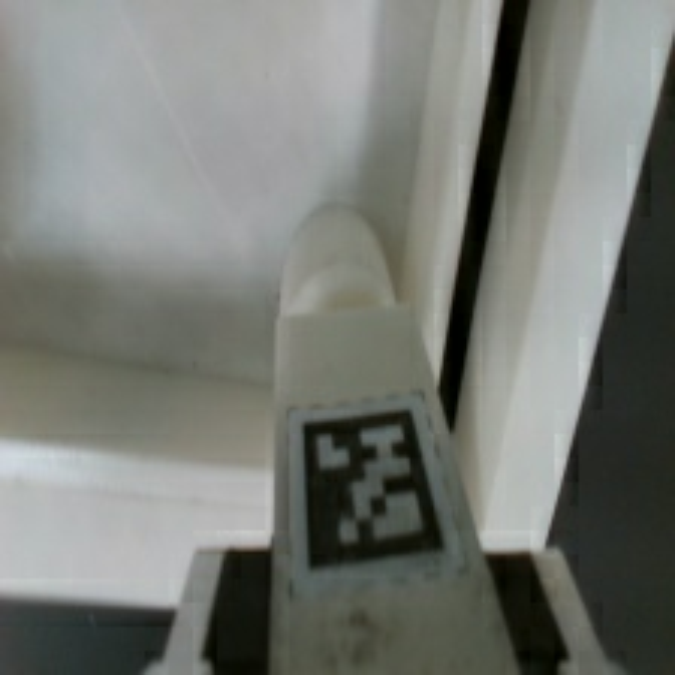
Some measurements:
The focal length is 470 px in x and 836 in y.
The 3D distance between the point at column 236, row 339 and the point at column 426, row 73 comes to 7.0 centimetres.
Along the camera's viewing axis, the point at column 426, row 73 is 13.0 centimetres out.
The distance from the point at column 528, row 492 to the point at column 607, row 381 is 5.0 centimetres.
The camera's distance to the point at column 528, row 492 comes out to 13.7 centimetres.
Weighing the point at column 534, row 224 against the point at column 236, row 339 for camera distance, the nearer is the point at column 534, row 224.
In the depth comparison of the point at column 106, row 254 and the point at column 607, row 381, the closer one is the point at column 106, row 254.
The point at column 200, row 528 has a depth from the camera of 12.9 centimetres.
